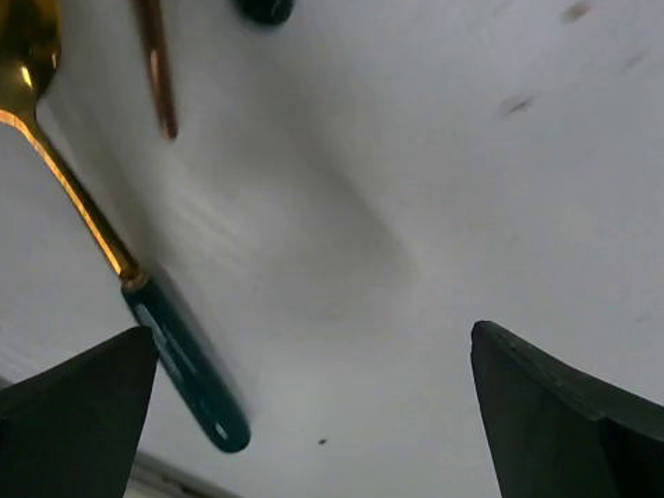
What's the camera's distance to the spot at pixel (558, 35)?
It's roughly 14.6 cm from the lens.
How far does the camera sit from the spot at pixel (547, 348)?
Roughly 21.3 cm from the viewpoint.
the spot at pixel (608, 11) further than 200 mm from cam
No
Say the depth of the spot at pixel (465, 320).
19.9 cm from the camera.
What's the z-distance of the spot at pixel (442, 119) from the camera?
About 15.5 cm from the camera.
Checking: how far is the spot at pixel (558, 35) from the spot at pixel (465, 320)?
Straight line: 9.8 cm.
